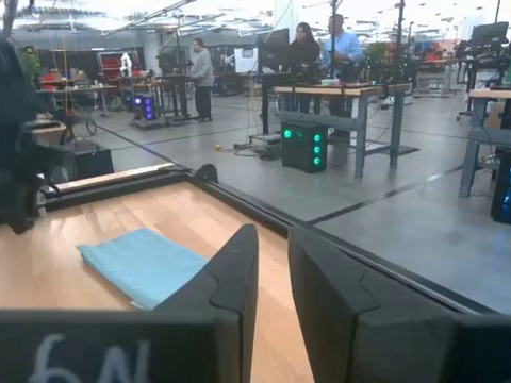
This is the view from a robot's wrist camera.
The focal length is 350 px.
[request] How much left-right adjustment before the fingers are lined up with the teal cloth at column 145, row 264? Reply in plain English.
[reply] The sideways correction needed to align the end effector with the teal cloth is 13.0 centimetres to the left.
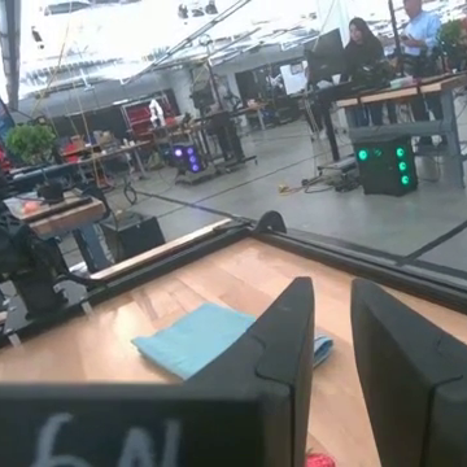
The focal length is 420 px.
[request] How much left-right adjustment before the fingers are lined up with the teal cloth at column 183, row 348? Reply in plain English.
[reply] The sideways correction needed to align the end effector with the teal cloth is 13.6 centimetres to the left.
